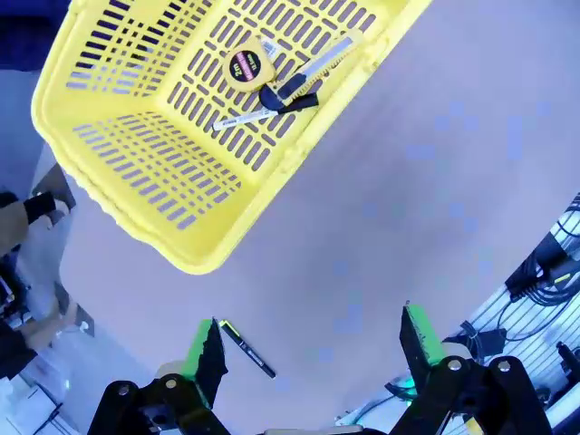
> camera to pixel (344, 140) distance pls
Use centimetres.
38.7 cm.
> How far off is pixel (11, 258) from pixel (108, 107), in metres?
2.504 m.
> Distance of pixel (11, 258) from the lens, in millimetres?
1864 mm.
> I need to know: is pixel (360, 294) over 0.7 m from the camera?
Nope.
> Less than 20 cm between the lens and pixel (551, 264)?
Nope.
